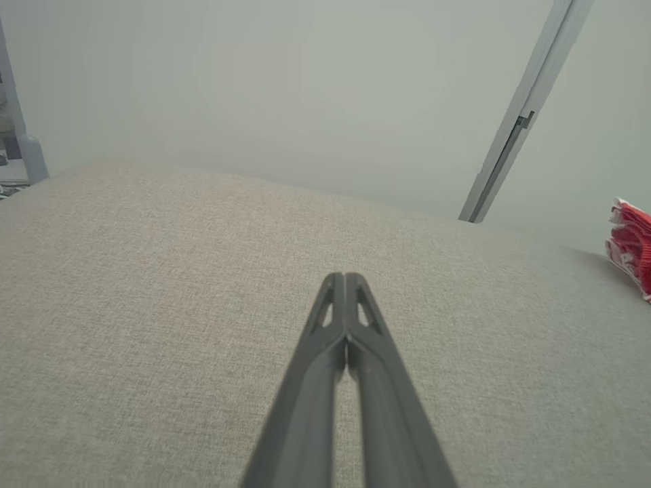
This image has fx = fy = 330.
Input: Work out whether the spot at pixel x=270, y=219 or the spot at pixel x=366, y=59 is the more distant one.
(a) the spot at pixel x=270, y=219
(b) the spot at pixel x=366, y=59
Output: (b) the spot at pixel x=366, y=59
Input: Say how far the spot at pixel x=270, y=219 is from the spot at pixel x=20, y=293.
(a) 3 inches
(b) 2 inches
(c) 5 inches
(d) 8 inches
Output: (d) 8 inches
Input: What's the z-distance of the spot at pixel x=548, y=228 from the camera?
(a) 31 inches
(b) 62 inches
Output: (a) 31 inches
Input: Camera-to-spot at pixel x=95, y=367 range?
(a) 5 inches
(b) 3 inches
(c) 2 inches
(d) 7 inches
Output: (d) 7 inches
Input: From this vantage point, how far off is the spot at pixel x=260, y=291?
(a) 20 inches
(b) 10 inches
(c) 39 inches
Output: (b) 10 inches
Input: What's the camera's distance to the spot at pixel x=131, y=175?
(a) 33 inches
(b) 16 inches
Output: (b) 16 inches
